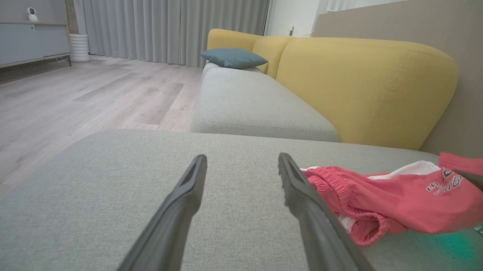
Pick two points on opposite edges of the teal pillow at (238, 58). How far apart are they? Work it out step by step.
Actual size: about 54.7 cm
Opposite edges: (205, 58), (263, 58)
Size in pixels = 263 - 205 = 58 px
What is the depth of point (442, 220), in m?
0.206
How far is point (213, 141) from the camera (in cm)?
41.5
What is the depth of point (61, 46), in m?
2.049
